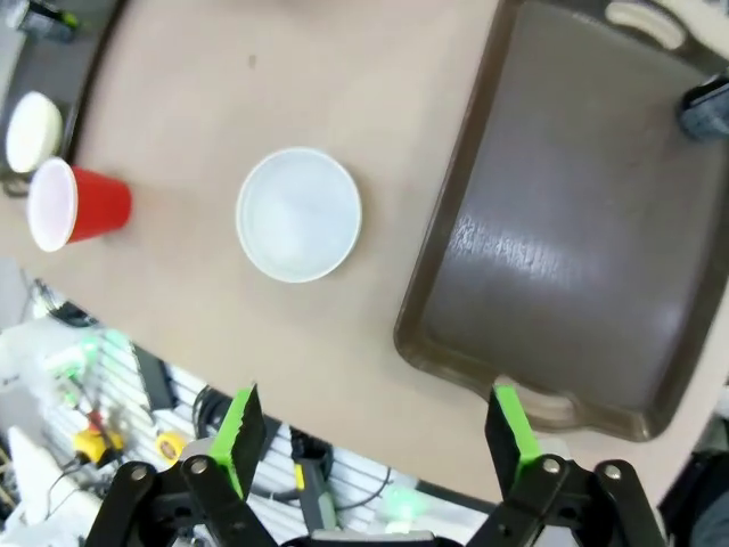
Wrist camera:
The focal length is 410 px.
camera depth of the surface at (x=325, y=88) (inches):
14.5
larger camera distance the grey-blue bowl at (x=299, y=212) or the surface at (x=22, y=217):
surface at (x=22, y=217)
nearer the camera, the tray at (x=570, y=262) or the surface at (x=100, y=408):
tray at (x=570, y=262)
